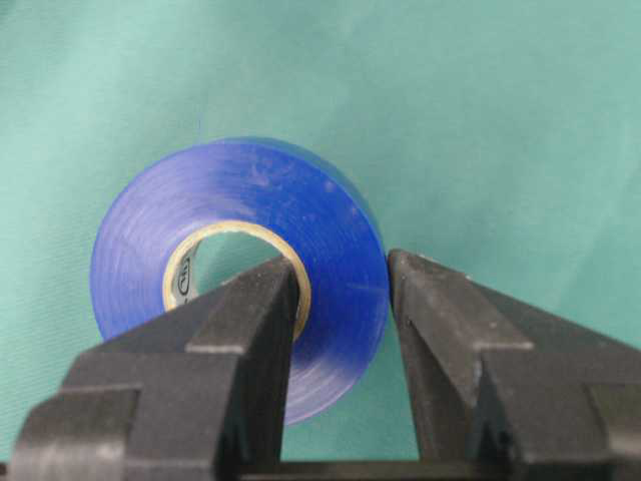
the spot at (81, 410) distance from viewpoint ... 7.9 cm.
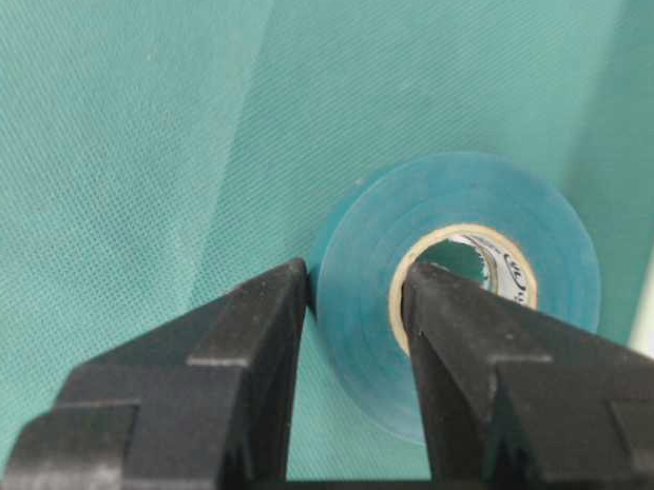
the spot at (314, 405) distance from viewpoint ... 20.3 cm.
